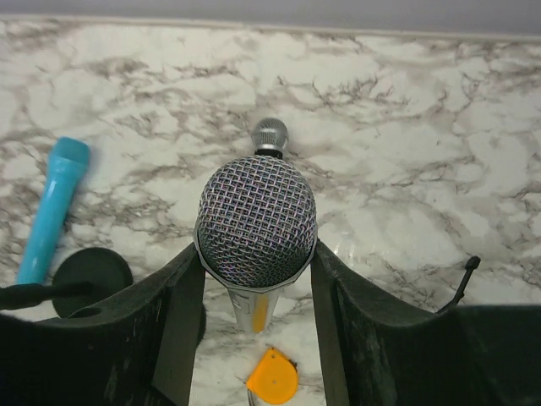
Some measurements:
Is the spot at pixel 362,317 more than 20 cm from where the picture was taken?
no
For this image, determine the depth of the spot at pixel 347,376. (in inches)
2.9 in
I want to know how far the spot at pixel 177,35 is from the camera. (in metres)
0.524 m
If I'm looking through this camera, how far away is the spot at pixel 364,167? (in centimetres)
47.1 cm
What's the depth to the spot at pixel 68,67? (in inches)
20.6 in
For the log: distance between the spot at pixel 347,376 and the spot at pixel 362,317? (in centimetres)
1.6 cm
